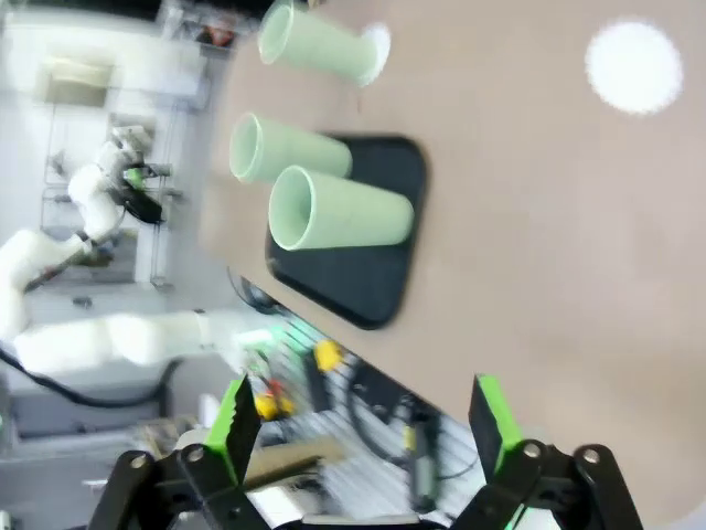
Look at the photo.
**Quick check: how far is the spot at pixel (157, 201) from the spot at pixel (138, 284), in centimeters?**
91.1 centimeters

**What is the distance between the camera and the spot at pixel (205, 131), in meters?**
3.396 meters

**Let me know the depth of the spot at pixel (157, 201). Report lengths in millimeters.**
3791 millimeters

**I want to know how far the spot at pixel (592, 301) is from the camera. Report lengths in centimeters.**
33.1 centimeters

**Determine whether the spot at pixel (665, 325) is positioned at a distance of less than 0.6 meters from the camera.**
yes

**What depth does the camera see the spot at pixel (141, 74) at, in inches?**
131.1 inches

